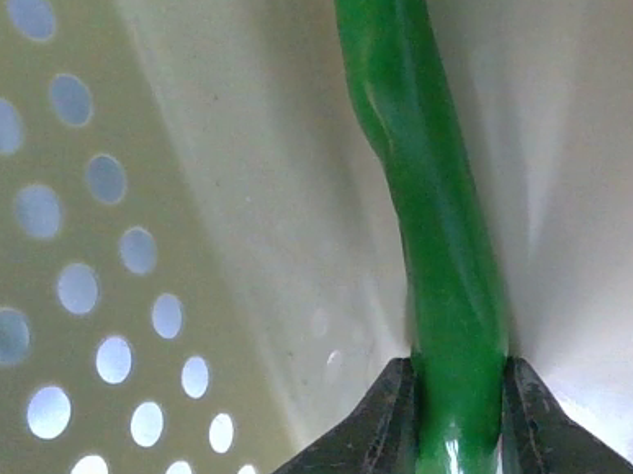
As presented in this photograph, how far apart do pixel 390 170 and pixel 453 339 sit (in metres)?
0.030

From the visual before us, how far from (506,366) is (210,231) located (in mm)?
65

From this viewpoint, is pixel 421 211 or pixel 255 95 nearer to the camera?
pixel 421 211

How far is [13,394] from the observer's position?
0.373ft

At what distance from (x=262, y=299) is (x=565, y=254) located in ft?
0.210

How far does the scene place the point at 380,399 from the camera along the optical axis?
0.111 meters

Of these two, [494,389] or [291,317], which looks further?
[291,317]

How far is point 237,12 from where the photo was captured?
0.134 m

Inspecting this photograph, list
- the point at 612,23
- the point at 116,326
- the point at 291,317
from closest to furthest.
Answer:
the point at 612,23
the point at 116,326
the point at 291,317

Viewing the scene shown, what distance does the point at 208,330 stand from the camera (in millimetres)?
146

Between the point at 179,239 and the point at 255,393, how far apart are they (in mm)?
38

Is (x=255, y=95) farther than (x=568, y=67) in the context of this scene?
Yes

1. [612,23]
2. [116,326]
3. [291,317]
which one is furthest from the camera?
[291,317]

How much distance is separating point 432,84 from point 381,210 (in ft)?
0.125

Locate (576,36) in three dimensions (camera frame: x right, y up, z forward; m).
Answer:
(0.042, 0.032, 0.109)

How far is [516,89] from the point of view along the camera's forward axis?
11.8 cm

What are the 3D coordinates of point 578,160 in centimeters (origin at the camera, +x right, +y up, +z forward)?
(4.6, 1.4, 11.9)

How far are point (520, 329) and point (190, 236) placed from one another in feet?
0.224

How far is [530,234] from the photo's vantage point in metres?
0.129

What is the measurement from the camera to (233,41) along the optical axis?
137mm

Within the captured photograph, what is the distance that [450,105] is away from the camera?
11.0cm

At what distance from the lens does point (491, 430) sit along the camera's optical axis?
9.6 centimetres

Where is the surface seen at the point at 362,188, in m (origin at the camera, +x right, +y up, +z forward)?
(0.009, 0.009, 0.139)
